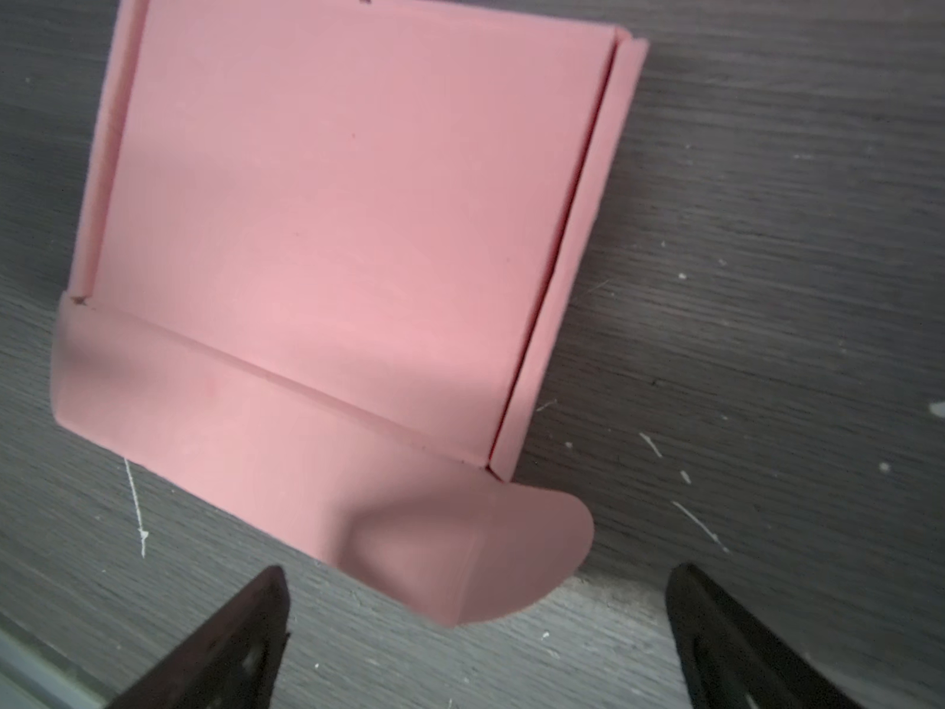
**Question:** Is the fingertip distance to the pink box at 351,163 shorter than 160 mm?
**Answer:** yes

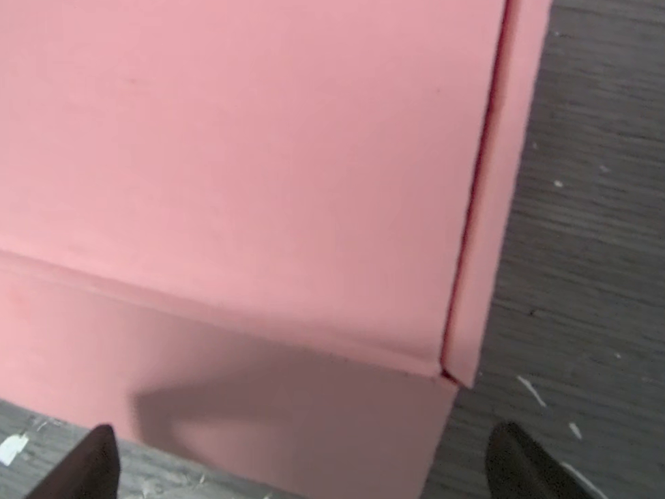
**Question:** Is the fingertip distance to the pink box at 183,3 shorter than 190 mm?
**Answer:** yes

